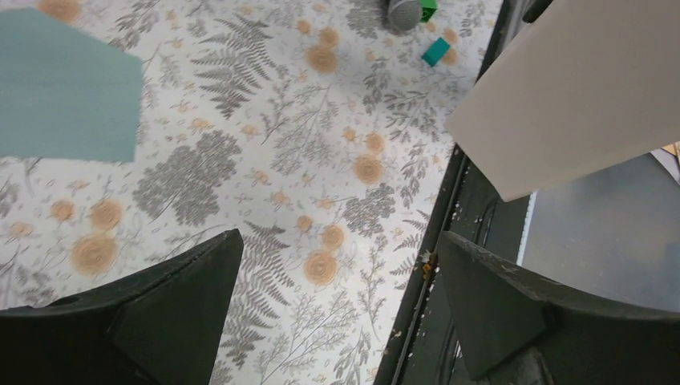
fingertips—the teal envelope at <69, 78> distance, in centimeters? approx 40.8 cm
